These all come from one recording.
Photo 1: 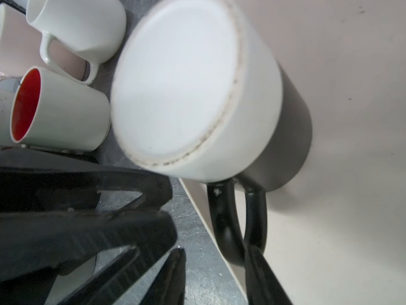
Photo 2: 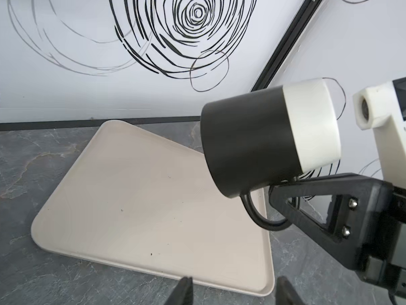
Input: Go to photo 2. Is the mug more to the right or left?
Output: Right
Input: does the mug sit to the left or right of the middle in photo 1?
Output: Left
